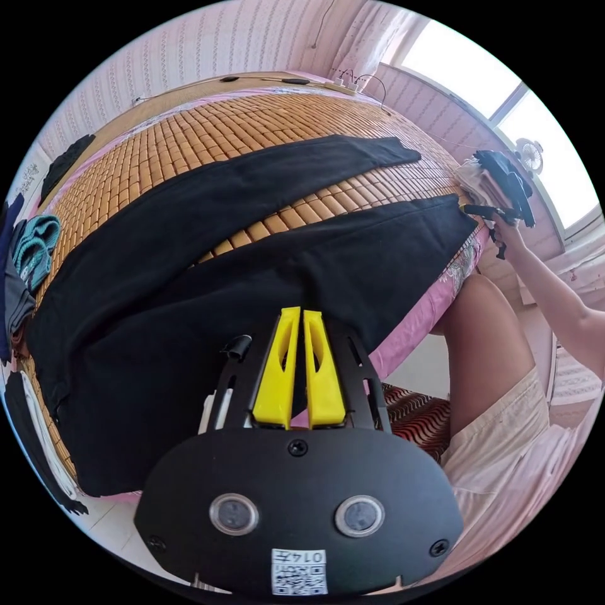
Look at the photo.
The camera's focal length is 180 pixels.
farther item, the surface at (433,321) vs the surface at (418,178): The surface at (418,178).
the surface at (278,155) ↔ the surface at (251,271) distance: 20.1 cm.
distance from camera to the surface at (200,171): 17.7 cm.
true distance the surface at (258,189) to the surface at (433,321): 28.4 cm.
